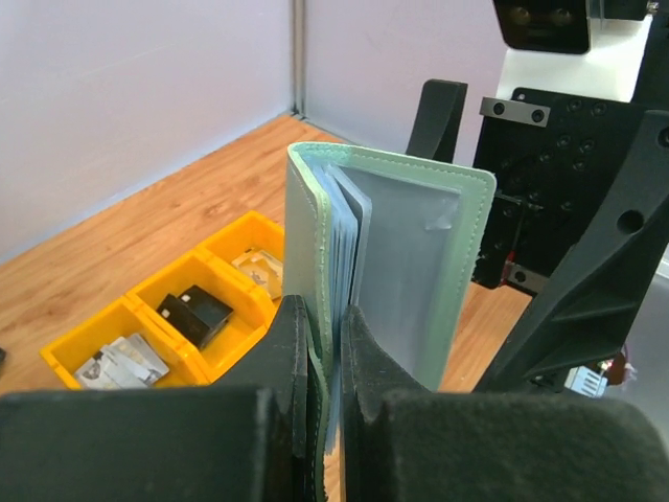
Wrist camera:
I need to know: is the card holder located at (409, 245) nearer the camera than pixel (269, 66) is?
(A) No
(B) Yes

(B)

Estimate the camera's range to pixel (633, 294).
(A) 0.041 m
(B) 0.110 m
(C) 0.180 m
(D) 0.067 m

(C)

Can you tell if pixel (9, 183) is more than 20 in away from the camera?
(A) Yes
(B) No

(A)

